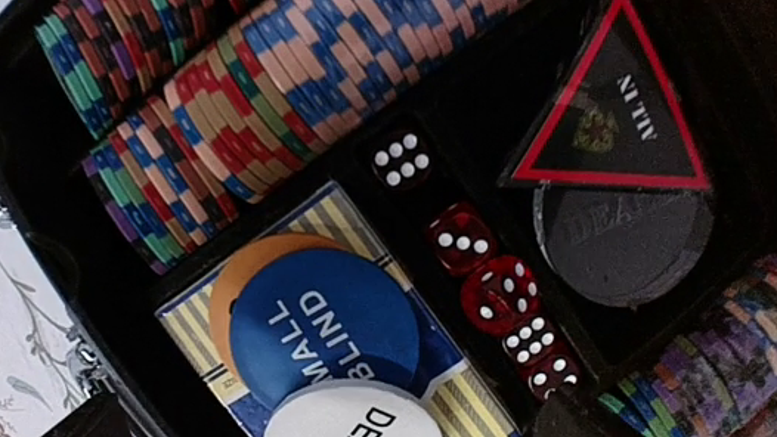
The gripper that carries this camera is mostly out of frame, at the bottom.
Q: Operator question: how far should I jog the arm left/right and up/down to center on the red dice at x=464, y=242? Tell me briefly.
A: Roughly 34 mm right and 15 mm up.
Q: How far ahead, along the approach direction, is the red dice at x=464, y=242 from the gripper fingers? Tell me briefly.
A: 44 mm more.
